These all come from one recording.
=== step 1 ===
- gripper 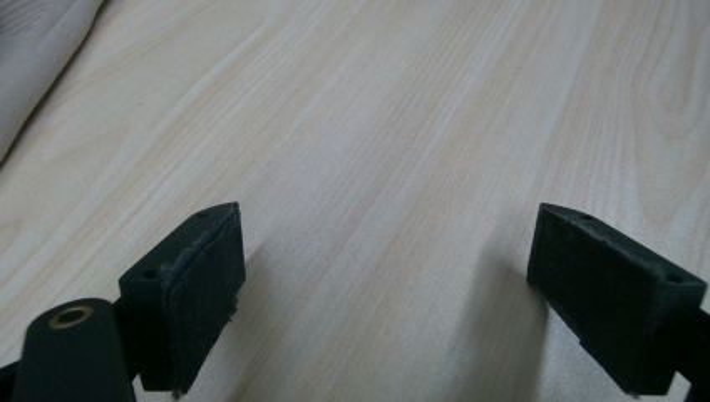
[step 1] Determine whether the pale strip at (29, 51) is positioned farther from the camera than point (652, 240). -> yes
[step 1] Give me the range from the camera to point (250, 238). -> approximately 4.3 inches
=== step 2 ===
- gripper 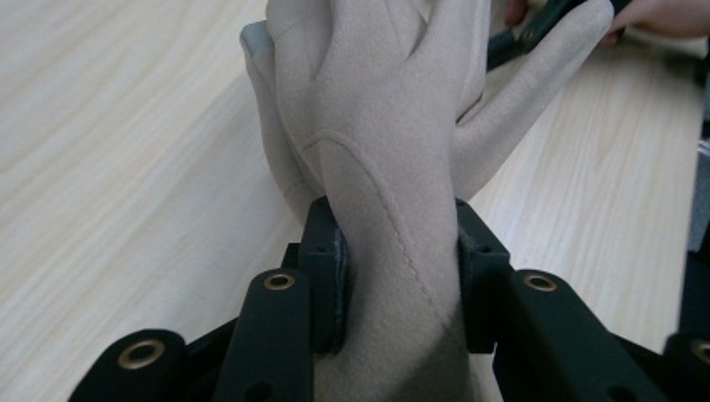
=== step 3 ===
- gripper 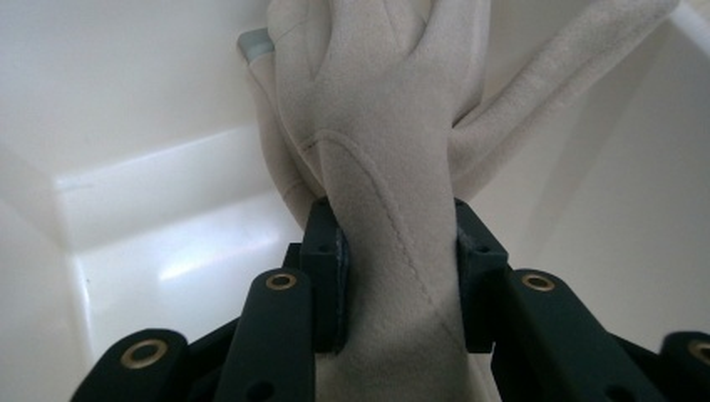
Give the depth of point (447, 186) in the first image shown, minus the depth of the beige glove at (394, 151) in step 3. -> 1.3 inches
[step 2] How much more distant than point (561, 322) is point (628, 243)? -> approximately 6.5 inches
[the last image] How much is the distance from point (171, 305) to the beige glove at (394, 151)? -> approximately 6.5 inches
